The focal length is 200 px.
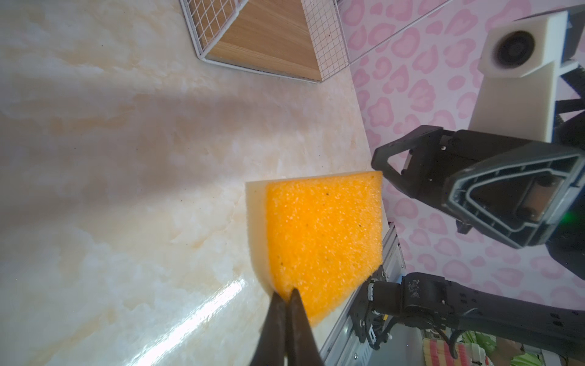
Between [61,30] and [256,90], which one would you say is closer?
[61,30]

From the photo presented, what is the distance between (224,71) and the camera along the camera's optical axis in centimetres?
27.9

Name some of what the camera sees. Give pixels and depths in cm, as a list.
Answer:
- orange sponge (319, 241): 9.7 cm

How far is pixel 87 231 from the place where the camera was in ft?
0.511

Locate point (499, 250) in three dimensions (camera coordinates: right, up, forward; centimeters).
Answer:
(60.3, -17.8, 57.2)

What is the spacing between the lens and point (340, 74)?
58.7 cm

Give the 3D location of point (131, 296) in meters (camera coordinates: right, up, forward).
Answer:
(-0.126, -0.087, 0.168)

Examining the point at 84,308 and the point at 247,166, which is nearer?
the point at 84,308

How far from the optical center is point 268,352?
6.1 centimetres

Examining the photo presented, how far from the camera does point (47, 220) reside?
0.142 meters

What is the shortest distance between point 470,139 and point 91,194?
1.020 feet

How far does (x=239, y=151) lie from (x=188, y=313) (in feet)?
0.585

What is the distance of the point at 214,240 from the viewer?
0.228 meters

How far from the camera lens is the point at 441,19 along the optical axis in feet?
1.770

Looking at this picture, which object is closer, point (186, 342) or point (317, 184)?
point (317, 184)

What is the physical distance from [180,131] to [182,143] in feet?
0.042

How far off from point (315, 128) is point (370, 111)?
1.203ft

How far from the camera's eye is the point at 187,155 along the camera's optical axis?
0.727ft
